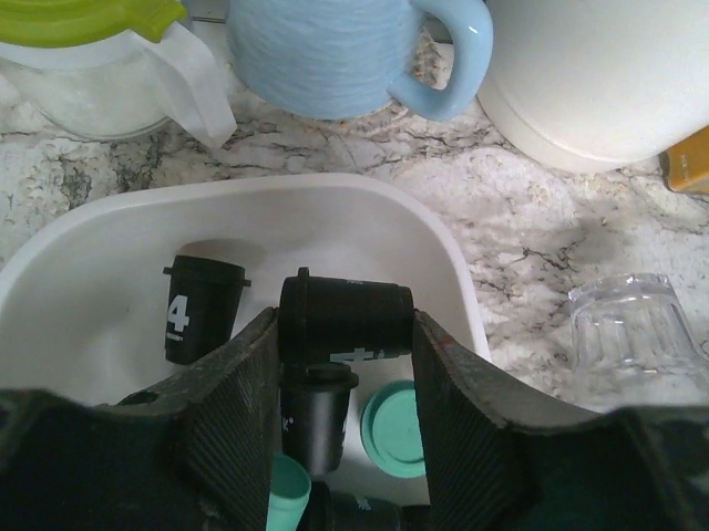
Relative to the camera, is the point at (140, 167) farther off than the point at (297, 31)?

Yep.

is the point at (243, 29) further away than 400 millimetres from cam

Nope.

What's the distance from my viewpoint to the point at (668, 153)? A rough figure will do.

271 millimetres.

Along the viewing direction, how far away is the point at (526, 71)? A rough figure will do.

213 millimetres.

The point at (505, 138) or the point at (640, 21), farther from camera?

The point at (505, 138).

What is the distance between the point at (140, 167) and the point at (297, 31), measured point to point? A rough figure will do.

103 millimetres.

